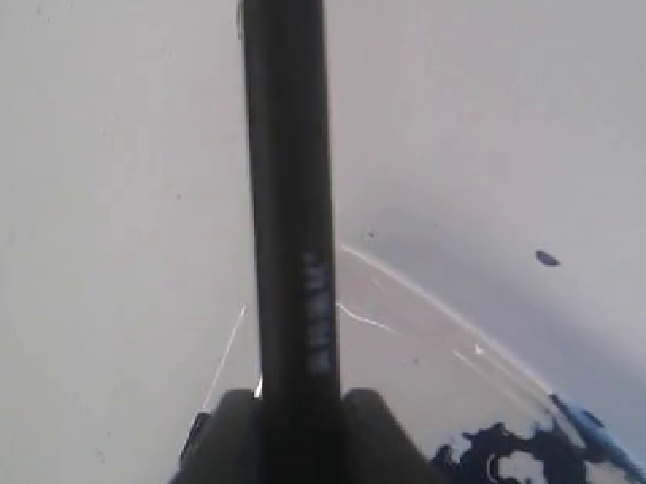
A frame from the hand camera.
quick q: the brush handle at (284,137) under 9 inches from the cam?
yes
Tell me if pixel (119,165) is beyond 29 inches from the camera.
no
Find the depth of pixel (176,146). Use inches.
12.8 inches or so.
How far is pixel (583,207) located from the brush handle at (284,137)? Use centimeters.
It comes to 11.0 centimeters.
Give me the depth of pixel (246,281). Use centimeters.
Depth: 28.3 centimeters.
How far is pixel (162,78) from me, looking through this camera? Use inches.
About 13.2 inches.
